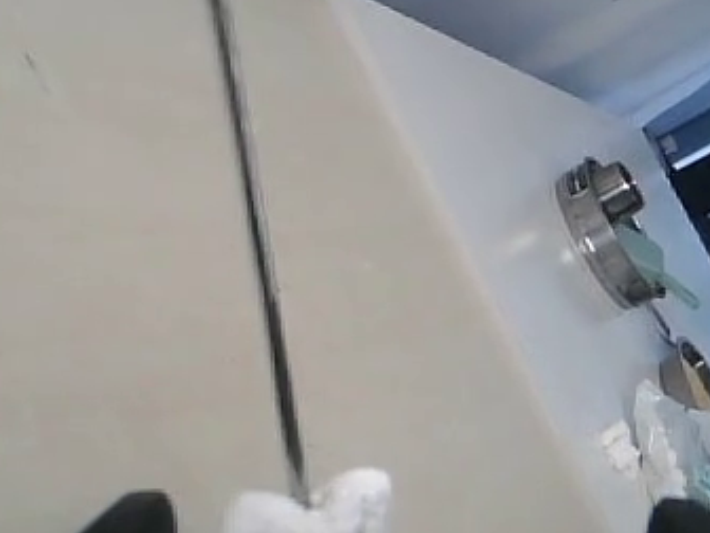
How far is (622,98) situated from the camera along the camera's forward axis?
217.8 centimetres

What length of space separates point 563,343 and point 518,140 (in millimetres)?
357

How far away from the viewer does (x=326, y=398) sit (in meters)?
0.60

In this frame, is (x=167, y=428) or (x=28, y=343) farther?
(x=167, y=428)

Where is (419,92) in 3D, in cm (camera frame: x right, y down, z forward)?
(6.4, -17.3, 103.4)

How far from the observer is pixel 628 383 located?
1.15 m

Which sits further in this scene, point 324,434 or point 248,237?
point 248,237

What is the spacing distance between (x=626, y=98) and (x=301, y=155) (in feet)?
5.22

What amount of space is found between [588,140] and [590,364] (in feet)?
2.39

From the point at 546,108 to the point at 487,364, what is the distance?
784 millimetres

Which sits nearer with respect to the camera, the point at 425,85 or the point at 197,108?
the point at 197,108

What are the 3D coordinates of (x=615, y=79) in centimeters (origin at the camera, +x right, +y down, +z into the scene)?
(51.8, -37.1, 205.5)

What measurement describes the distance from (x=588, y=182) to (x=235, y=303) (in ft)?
2.65

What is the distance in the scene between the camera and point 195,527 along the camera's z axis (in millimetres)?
456

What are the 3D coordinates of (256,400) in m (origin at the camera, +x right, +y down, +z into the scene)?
(-0.051, 0.070, 0.546)

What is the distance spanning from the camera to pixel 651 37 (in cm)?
191.7

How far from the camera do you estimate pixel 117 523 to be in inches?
4.23

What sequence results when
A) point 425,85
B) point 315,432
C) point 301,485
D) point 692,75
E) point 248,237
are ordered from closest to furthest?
point 301,485 → point 315,432 → point 248,237 → point 425,85 → point 692,75

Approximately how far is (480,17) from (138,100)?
970 mm

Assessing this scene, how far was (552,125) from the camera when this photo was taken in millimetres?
1528

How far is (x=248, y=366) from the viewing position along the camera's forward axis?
557mm

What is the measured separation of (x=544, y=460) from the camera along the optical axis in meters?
0.85

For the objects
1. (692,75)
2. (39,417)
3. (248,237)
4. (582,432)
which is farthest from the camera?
(692,75)
